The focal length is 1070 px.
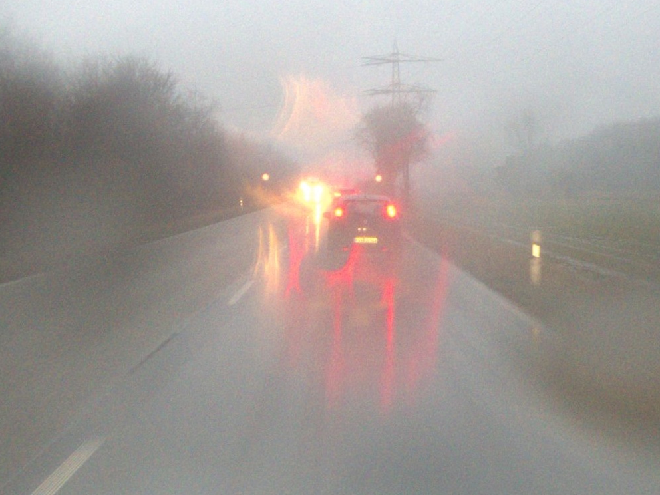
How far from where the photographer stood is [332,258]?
22624 millimetres

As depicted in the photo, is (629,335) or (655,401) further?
(629,335)

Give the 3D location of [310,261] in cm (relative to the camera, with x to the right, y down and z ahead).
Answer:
(-41, 29, 2276)

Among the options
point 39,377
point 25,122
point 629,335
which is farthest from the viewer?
point 25,122

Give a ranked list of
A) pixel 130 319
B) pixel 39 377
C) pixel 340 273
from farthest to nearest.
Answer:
pixel 340 273, pixel 130 319, pixel 39 377

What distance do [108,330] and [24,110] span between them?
22.8 meters

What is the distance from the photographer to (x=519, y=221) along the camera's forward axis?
17381 mm

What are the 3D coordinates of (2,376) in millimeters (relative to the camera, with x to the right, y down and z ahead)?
(-2666, 995, 8948)

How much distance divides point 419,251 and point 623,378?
13496mm

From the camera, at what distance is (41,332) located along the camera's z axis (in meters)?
11.7

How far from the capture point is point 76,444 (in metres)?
6.59

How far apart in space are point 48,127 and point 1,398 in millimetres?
29340

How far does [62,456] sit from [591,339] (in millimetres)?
6899

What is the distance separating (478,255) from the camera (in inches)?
687

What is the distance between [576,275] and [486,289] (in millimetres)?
1478

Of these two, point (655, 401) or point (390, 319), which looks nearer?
point (655, 401)

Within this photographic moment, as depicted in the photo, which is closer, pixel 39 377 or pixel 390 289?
pixel 39 377

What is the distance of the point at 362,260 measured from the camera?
2262 cm

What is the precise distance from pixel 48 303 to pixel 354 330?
910cm

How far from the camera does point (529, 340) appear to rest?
1739cm

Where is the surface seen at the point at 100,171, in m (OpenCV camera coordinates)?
(-9.22, -2.94, 43.61)

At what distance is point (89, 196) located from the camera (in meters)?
42.7

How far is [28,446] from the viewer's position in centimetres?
669
